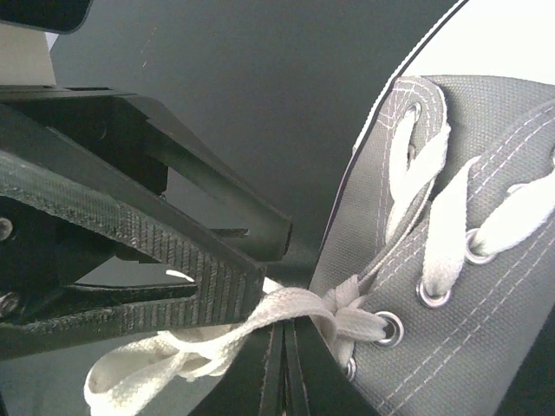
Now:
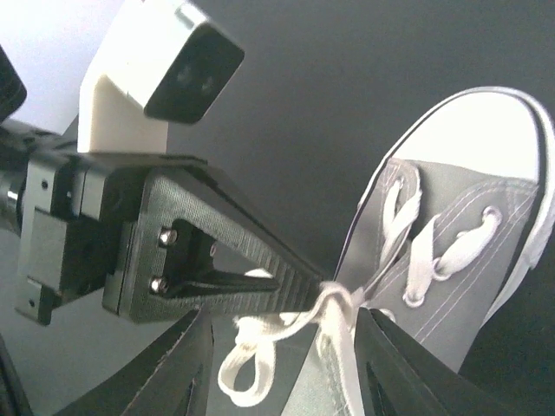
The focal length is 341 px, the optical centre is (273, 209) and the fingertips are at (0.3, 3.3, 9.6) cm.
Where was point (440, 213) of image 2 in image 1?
[479, 156]
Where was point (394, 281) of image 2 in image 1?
[402, 266]
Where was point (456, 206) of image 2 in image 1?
[507, 143]
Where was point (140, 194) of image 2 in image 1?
out of view
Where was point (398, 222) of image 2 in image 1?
[414, 174]
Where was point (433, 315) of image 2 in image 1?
[465, 318]
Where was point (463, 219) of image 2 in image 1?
[519, 164]
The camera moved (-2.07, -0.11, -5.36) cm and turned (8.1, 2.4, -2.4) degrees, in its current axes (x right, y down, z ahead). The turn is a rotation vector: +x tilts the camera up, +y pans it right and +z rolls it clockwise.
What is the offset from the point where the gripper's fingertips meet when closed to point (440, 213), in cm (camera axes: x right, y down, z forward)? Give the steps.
Same point in image 1: (479, 156)
Lens distortion: small
Corrected for the turn = (479, 156) rotated by (-8.1, -2.4, 2.4) degrees = (459, 213)
Parallax in x = 459 − 440 = 19 px
Pixels from centre = 459 − 273 = 186 px
Depth = (focal length × move right − pixels from centre × move ahead) ÷ parallax = (341 × (-2.07) − 186 × (-5.36)) ÷ 19 = (-705.87 − (-996.96)) ÷ 19 = 291.09 ÷ 19 = 15.3 cm
Right of the camera = (x − centre x) × depth ÷ focal length = (440 − 273) × 15.3 ÷ 341 = 7.5 cm
Down from the camera = (y − centre y) × depth ÷ focal length = (213 − 209) × 15.3 ÷ 341 = 0.2 cm
Offset = (right, down, depth) − fingertips = (7.5, 0.2, 15.3) − (0.3, 3.3, 9.6) = (7.2, -3.1, 5.7) cm
Would closing now pinch that exact spot? no
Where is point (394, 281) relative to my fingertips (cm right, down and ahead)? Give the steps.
Same point in image 1: (402, 266)
Lens distortion: small
Corrected for the turn = (402, 266) rotated by (-8.1, -2.4, 2.4) degrees = (387, 321)
Parallax in y = 321 − 281 = 40 px
Pixels from centre = 321 − 209 = 112 px
Depth = (focal length × move down − pixels from centre × move ahead) ÷ parallax = (341 × (-0.11) − 112 × (-5.36)) ÷ 40 = (-37.51 − (-600.32)) ÷ 40 = 562.81 ÷ 40 = 14.1 cm
Right of the camera = (x − centre x) × depth ÷ focal length = (394 − 273) × 14.1 ÷ 341 = 5.0 cm
Down from the camera = (y − centre y) × depth ÷ focal length = (281 − 209) × 14.1 ÷ 341 = 3.0 cm
Offset = (right, down, depth) − fingertips = (5.0, 3.0, 14.1) − (0.3, 3.3, 9.6) = (4.7, -0.3, 4.5) cm
Would closing now pinch that exact spot? no
